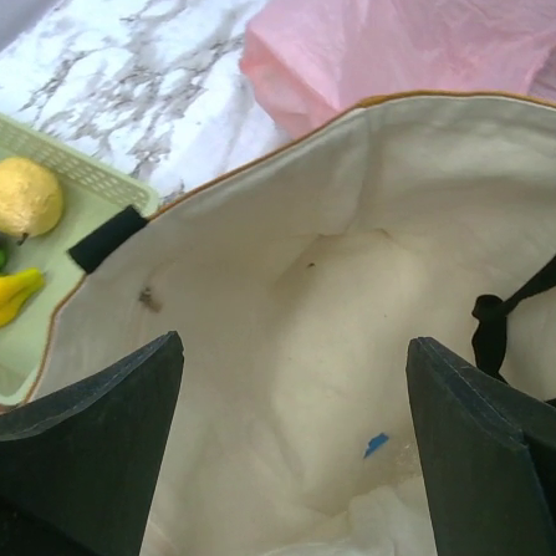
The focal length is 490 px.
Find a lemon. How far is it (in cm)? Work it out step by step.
Location: (20, 194)
Edges: (4, 233), (38, 164)
Size in the image = sqrt((38 - 4)^2 + (233 - 164)^2) = 77 px
True size ≈ 7.2 cm
Depth = focal length * true size / size in the image = 490 * 7.2 / 77 = 45.8 cm
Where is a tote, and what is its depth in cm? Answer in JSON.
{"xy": [440, 307], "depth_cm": 47.7}
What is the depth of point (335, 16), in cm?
38.1
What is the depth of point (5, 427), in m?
0.079
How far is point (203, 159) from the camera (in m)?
0.526
